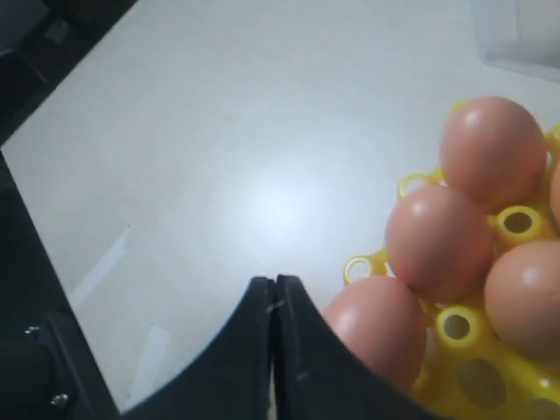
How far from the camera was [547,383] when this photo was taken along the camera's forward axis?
15.0 cm

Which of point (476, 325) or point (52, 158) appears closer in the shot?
point (476, 325)

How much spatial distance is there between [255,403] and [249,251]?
0.777ft

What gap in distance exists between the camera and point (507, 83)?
0.261m

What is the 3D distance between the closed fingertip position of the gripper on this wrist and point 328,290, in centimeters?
13.8

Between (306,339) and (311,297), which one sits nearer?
(306,339)

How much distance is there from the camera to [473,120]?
0.584 ft

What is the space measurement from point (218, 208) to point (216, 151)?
61 mm

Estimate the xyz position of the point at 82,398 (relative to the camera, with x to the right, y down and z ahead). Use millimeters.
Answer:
(-127, 134, 282)

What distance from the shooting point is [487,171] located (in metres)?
0.174

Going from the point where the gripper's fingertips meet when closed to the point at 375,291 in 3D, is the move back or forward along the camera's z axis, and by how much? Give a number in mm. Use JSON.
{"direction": "forward", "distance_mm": 47}

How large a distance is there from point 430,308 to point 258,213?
0.157 m

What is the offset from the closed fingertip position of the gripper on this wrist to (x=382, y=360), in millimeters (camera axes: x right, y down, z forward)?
(37, 27, 31)

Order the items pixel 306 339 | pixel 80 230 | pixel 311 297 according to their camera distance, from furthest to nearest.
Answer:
pixel 80 230, pixel 311 297, pixel 306 339

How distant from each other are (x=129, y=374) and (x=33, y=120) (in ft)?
1.545

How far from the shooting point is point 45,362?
300mm

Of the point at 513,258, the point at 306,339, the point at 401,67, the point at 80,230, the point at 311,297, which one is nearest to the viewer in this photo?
the point at 306,339

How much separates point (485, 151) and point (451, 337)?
2.91 inches

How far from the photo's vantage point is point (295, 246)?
281 mm

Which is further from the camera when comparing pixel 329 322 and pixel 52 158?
pixel 52 158

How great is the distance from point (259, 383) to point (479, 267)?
0.425 feet

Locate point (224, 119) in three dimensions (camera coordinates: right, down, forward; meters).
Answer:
(-0.049, -0.066, 0.390)

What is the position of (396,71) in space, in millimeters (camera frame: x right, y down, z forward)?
(85, -87, 312)

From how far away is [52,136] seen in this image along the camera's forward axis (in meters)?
0.565

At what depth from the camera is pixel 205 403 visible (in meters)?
0.062

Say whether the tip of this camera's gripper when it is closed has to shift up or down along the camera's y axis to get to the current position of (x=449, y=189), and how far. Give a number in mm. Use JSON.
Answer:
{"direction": "up", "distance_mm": 33}

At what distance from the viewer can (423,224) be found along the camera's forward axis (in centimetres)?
17.0
